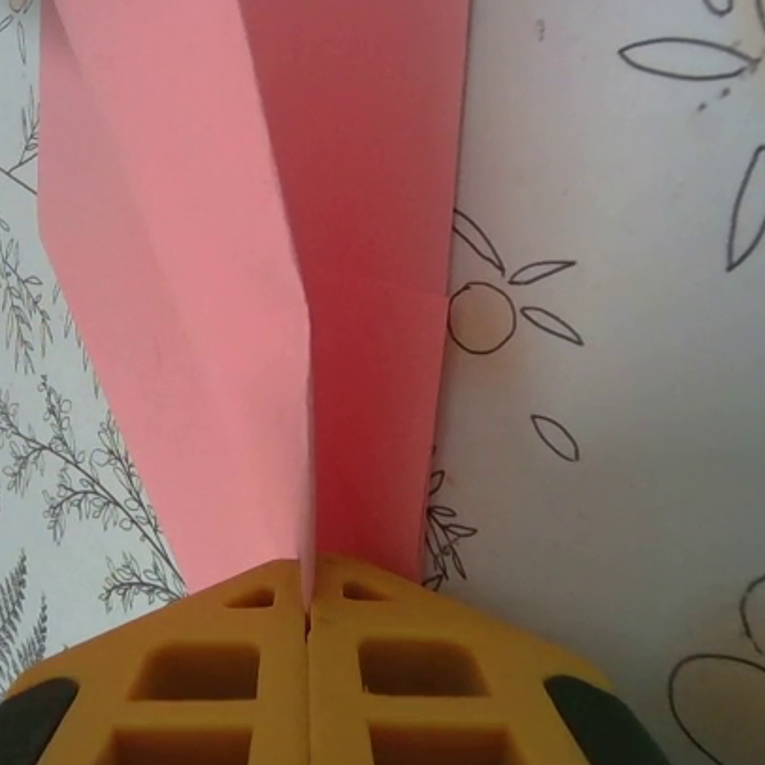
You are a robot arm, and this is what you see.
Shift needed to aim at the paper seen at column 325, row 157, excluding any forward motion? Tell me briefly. 0.2 centimetres to the right and 5.2 centimetres up.
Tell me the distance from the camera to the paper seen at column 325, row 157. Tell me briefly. 8.4 centimetres.
